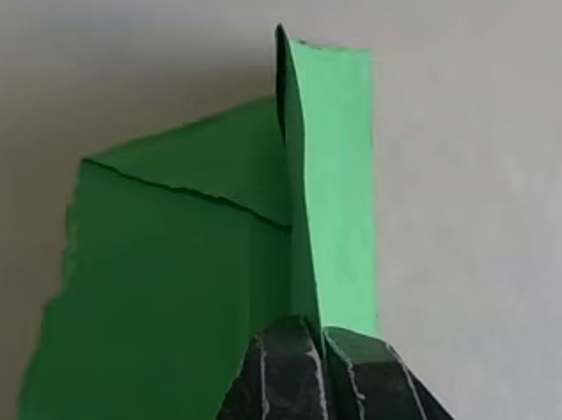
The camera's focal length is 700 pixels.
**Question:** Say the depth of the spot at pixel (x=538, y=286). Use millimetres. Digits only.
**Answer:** 173

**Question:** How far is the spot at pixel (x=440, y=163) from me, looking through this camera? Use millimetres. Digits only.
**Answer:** 182

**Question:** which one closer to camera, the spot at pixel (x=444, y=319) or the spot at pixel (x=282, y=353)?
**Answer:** spot at pixel (x=282, y=353)

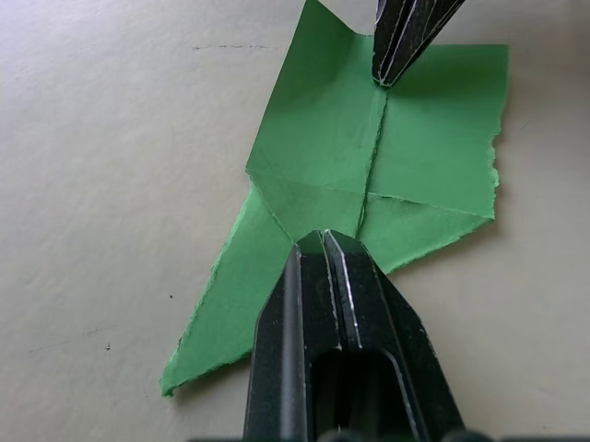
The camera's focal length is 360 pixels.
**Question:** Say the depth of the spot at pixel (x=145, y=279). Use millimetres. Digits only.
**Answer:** 105

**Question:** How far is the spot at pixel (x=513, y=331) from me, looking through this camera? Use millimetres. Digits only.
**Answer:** 90

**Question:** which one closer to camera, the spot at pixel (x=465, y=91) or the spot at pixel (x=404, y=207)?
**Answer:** spot at pixel (x=404, y=207)

